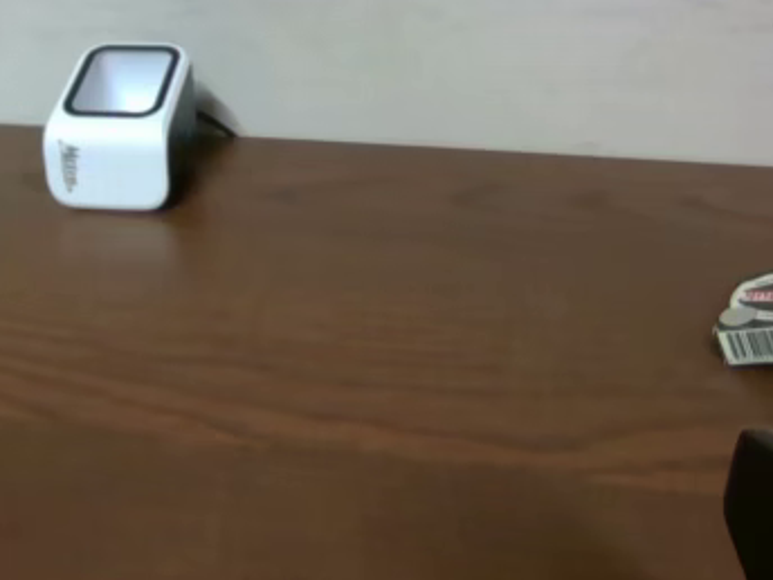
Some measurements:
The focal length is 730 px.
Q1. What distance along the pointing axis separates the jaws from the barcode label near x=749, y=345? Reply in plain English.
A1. Along the tool axis, the barcode label near x=749, y=345 sits beyond the tool tip by 23.5 cm.

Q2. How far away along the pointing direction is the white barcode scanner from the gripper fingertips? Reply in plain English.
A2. The approach depth from the fingertips to the white barcode scanner is about 39.6 cm.

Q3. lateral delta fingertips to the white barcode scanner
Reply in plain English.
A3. The lateral offset of the white barcode scanner from the gripper fingertips is 14.4 cm left.

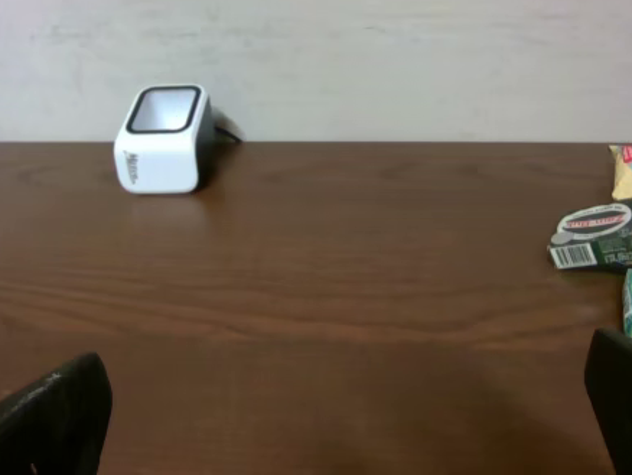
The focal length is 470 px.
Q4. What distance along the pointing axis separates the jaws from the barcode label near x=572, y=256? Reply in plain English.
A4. Along the tool axis, the barcode label near x=572, y=256 sits beyond the tool tip by 24.5 cm.

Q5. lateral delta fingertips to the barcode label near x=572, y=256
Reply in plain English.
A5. The lateral offset of the barcode label near x=572, y=256 from the gripper fingertips is 18.2 cm right.

